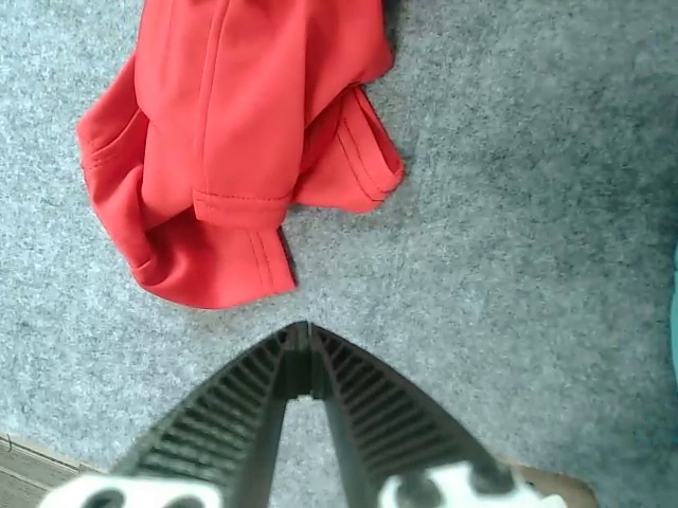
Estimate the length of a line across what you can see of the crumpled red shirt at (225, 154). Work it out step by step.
Actual size: about 15.5 cm
Endpoints: (81, 154), (398, 154)
Size in pixels = 398 - 81 = 317 px
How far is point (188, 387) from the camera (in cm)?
29.1
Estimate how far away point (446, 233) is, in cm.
25.1
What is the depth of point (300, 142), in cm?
21.9
